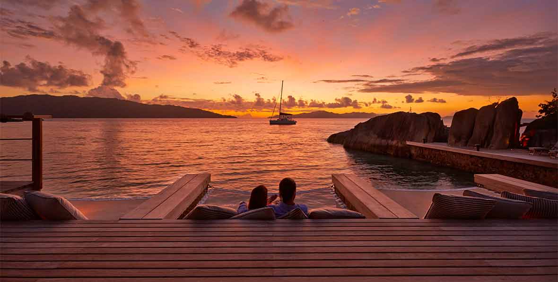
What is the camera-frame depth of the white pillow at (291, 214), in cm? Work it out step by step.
Edges: (277, 217), (307, 217)
Real size across the line of sight ≈ 34.9 cm
Size in pixels = 307 − 277 = 30 px
Focal length ≈ 280 px
Distance from the camera = focal length × real size / size in pixels = 280 × 34.9 / 30 = 325.7 cm
